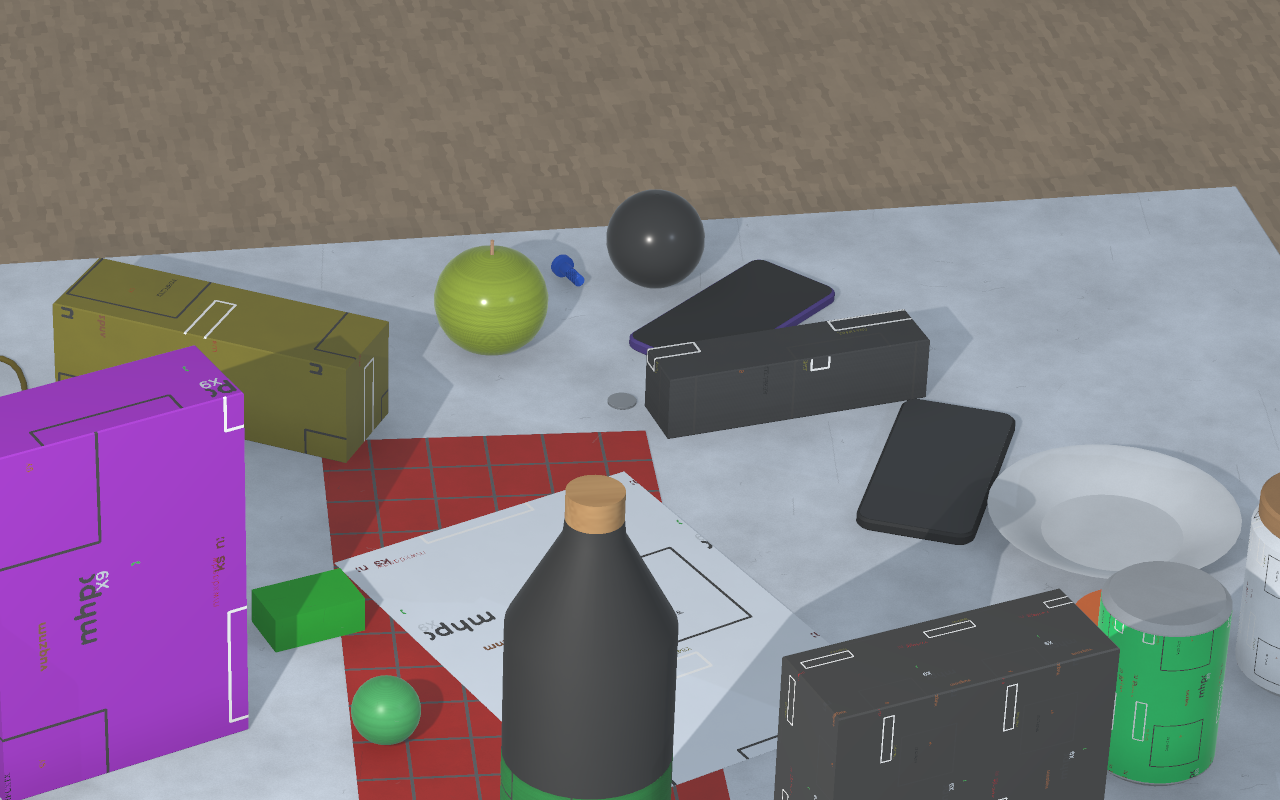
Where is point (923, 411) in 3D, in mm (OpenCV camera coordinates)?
(183, 7, 2860)

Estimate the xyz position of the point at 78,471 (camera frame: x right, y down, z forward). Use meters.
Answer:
(-0.303, 0.039, 2.394)

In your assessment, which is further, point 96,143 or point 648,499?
point 96,143

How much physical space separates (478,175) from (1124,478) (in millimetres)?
2359

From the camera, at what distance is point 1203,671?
248.9 cm

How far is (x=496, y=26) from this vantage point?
5.414 meters

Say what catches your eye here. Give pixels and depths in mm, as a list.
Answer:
- bolt [566, 269]: 3000 mm
- can [1165, 669]: 2481 mm

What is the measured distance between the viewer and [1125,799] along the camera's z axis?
2.515 m

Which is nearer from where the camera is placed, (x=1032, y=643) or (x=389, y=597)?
(x=1032, y=643)

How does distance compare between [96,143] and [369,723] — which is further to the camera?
[96,143]

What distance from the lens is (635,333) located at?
2.933 metres

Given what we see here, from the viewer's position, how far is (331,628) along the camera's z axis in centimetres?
262.3

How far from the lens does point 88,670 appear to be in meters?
2.462

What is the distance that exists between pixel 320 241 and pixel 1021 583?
232.4cm

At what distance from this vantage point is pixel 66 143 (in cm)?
511.4

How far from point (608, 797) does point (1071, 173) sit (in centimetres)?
297.8

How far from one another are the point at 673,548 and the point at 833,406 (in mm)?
198

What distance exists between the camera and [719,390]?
2.829 metres
